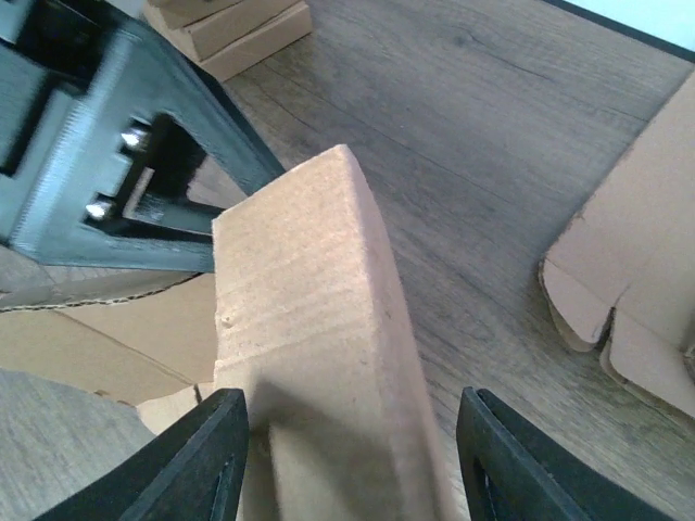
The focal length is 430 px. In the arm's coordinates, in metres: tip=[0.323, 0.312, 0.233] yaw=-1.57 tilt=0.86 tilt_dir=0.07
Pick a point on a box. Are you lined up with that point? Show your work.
Box: pixel (619, 270)
Spot straight below the gripper: (352, 413)
Error right in the picture ≈ 0.184 m
Error up in the picture ≈ 0.115 m
Picture right, in the arm's axes = (cos(yaw), sin(yaw)) = (cos(-1.57), sin(-1.57)) = (0.001, -1.000)
Picture up, in the arm's axes = (-sin(yaw), cos(yaw)) = (1.000, 0.001)
Move = error right · picture right + error up · picture up = 0.184 · (0.001, -1.000) + 0.115 · (1.000, 0.001) = (0.115, -0.184) m
Goal = tip + move = (0.323, 0.312) + (0.115, -0.184) = (0.438, 0.128) m
Length of the move = √(0.115² + (-0.184)²) = 0.217 m
Lined up (within 0.02 m)? 0.217 ≥ 0.02, so no
